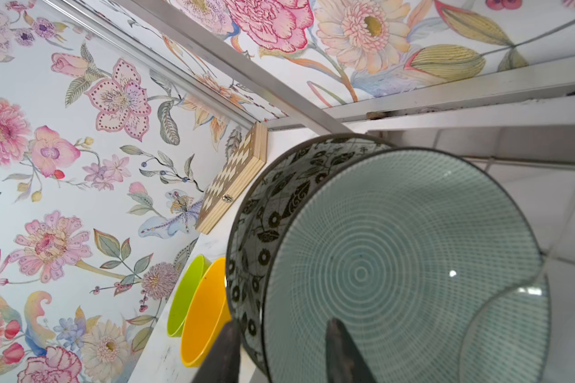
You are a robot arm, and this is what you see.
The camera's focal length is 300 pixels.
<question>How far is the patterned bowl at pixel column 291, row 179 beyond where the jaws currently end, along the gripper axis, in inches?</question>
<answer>2.4 inches</answer>
